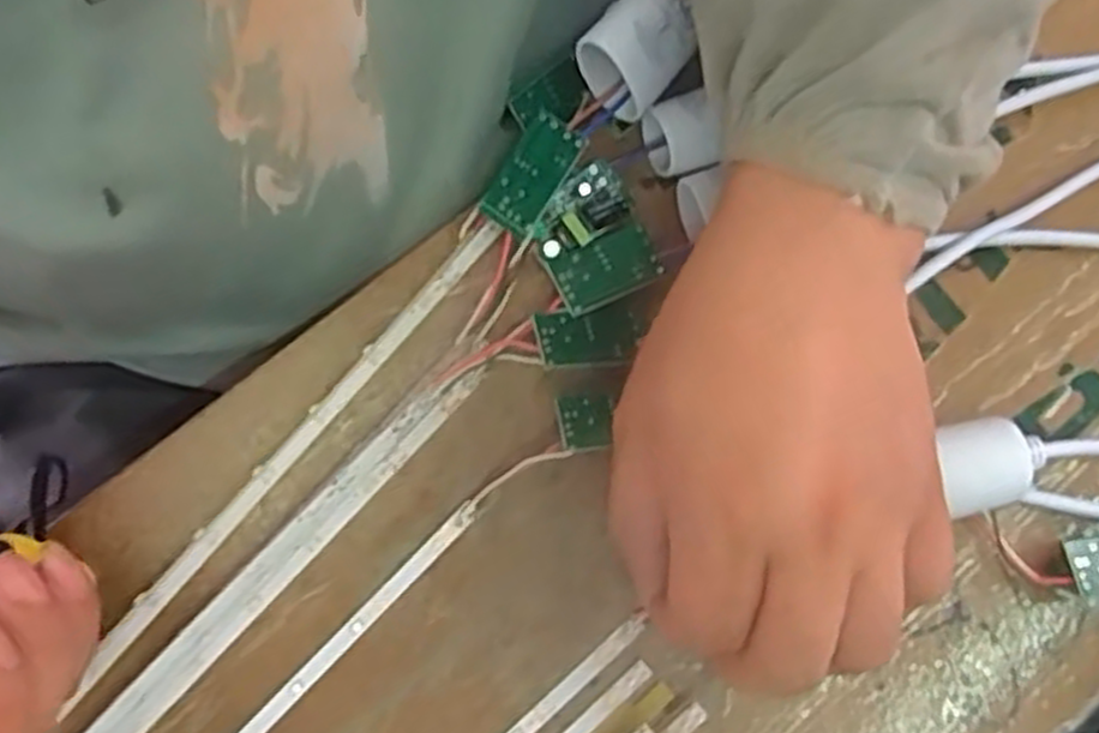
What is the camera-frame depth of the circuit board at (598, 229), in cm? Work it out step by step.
Edge pixels: (568, 177), (628, 295)
True size across the view ≈ 4.4 cm
Size in pixels = sqrt((628 - 568)^2 + (295 - 177)^2) = 132 px
Focal length ≈ 910 px
Distance = focal length * true size / size in pixels = 910 * 4.4 / 132 = 30.3 cm
